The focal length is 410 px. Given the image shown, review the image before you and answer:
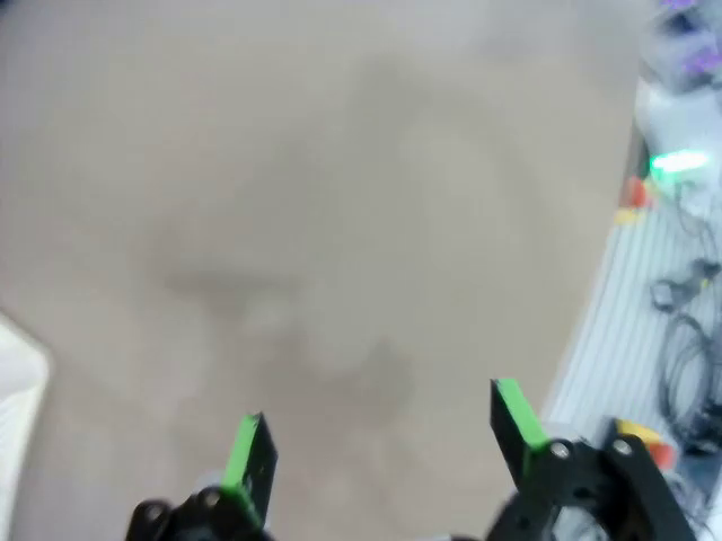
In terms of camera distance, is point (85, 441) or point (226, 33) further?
point (226, 33)

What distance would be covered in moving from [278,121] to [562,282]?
257mm

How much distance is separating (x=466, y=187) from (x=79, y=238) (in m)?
0.275

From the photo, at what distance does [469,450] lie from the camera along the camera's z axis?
0.289m

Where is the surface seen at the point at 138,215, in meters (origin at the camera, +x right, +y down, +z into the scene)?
(-0.147, -0.048, 0.229)

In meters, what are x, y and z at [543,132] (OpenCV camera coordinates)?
(0.154, -0.140, 0.318)

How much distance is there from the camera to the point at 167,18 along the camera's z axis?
0.762 ft

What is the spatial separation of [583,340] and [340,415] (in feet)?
1.187

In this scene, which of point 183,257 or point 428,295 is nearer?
point 183,257

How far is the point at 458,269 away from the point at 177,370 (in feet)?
0.668

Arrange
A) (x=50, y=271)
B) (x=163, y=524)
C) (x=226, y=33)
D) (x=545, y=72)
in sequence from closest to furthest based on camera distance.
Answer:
1. (x=163, y=524)
2. (x=50, y=271)
3. (x=226, y=33)
4. (x=545, y=72)

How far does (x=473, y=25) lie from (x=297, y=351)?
0.313m

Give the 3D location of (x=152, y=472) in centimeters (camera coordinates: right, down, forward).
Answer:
(-14.1, 11.8, 22.3)

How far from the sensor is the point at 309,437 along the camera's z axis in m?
0.255

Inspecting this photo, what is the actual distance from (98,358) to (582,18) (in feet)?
1.853

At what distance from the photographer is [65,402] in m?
0.208

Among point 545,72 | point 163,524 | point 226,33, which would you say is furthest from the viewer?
point 545,72

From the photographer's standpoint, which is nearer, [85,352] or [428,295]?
[85,352]

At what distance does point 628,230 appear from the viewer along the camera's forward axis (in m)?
0.495

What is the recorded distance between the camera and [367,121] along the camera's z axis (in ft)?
0.897

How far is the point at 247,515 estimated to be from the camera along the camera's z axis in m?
0.084

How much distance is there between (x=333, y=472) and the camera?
0.849ft

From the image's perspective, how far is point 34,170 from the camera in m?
0.204
